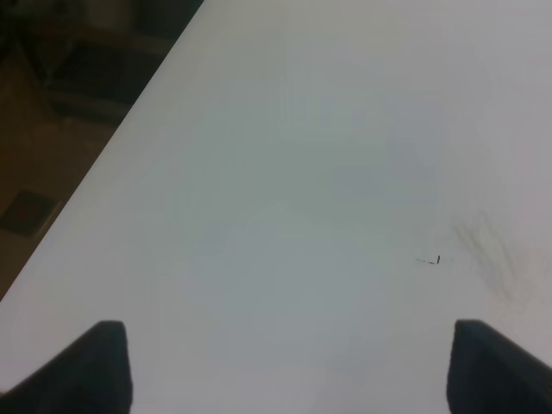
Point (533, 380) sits 4in from the camera.
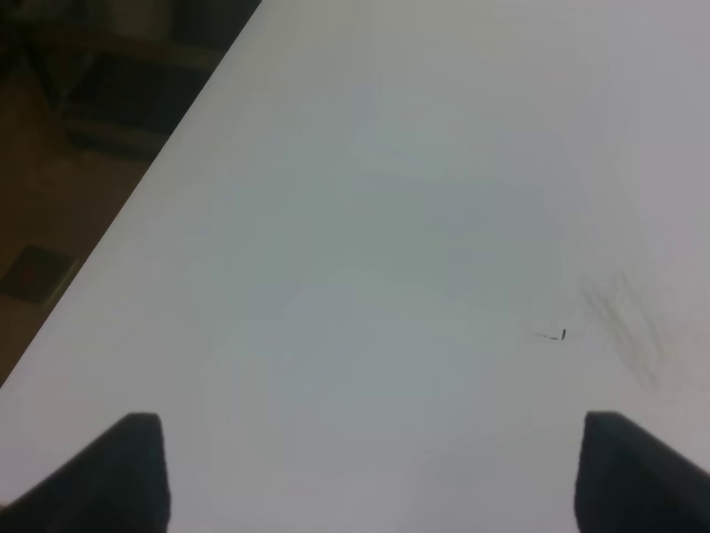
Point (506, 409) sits 16in from the camera.
